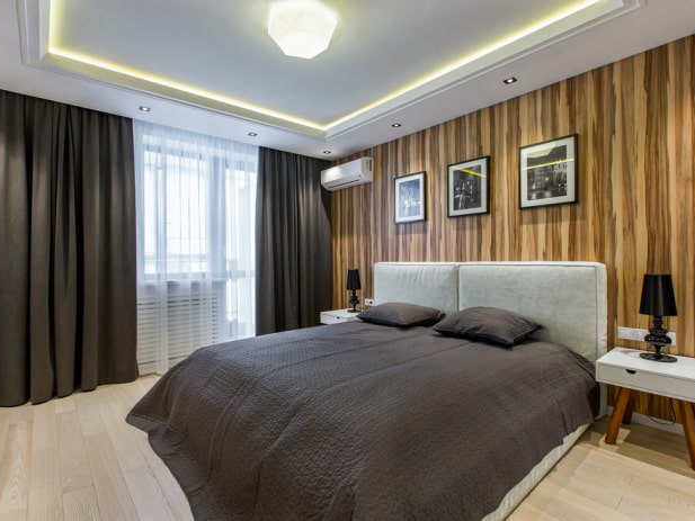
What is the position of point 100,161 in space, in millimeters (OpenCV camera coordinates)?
(-2281, -916, 3250)

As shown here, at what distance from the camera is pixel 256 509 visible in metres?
1.29

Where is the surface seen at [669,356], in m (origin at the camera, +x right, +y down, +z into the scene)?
(1.96, 0.58, 2.15)

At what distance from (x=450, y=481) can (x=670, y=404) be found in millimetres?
2075

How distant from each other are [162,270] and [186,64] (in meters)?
1.93

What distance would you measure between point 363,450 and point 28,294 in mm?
3220

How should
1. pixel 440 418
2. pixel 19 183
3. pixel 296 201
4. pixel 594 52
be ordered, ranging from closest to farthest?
pixel 440 418, pixel 594 52, pixel 19 183, pixel 296 201

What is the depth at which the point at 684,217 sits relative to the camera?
2.23 m

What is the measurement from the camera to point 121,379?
10.8 ft

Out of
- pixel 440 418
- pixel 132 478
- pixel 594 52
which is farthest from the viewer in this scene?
pixel 594 52

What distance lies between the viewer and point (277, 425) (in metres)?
1.43

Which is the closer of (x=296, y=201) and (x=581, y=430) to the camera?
(x=581, y=430)

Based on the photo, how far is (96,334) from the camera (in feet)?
10.3

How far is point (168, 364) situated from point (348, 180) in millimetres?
2910

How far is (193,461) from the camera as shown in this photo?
73.0 inches

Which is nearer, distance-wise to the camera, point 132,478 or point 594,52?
point 132,478

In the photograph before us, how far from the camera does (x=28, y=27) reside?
2.06 metres

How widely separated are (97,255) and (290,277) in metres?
2.03

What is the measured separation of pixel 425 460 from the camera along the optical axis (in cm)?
122

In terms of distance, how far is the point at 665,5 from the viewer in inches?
75.3

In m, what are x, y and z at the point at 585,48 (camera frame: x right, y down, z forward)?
(1.55, -1.38, 2.30)

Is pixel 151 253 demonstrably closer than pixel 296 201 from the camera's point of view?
Yes

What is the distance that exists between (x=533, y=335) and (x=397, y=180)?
2.14 m
